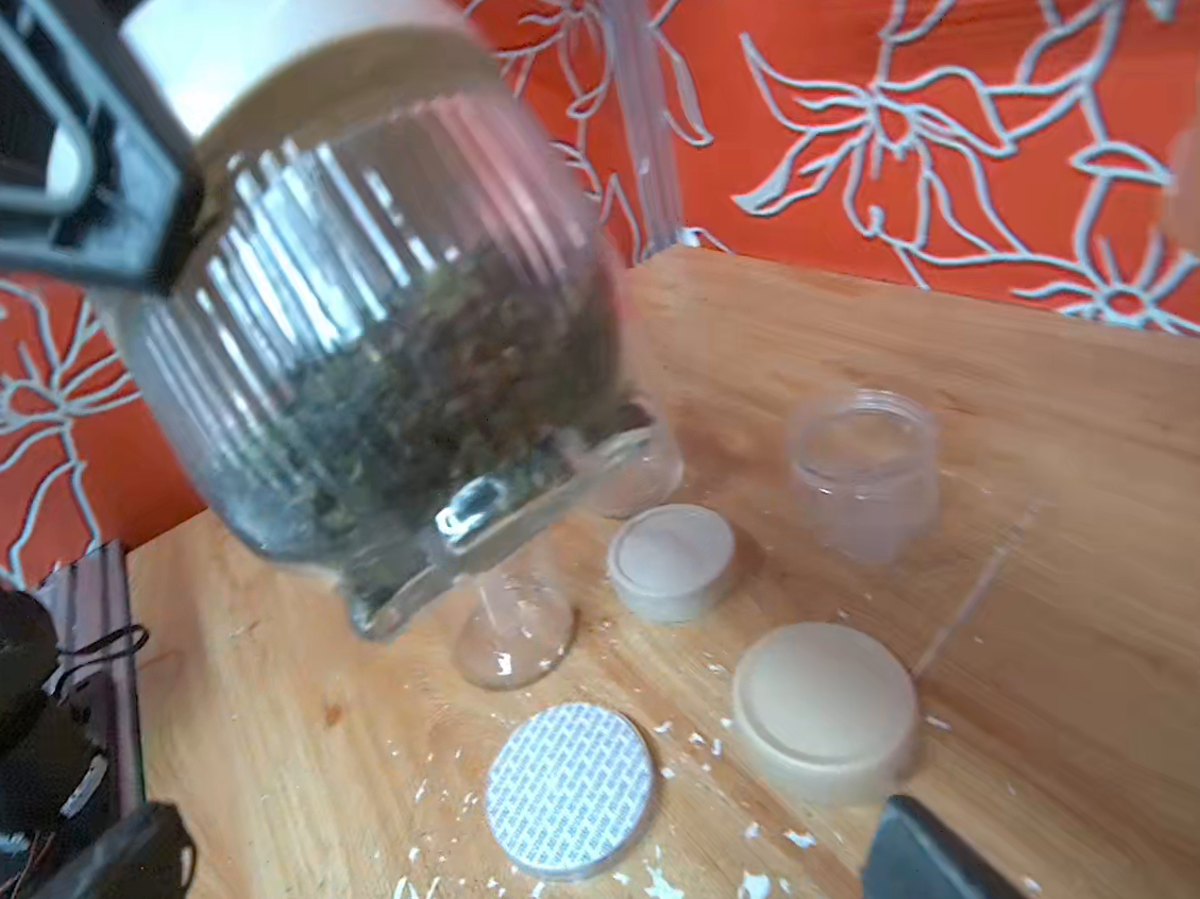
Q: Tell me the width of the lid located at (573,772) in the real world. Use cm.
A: 8.3 cm
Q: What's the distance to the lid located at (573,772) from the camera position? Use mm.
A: 356 mm
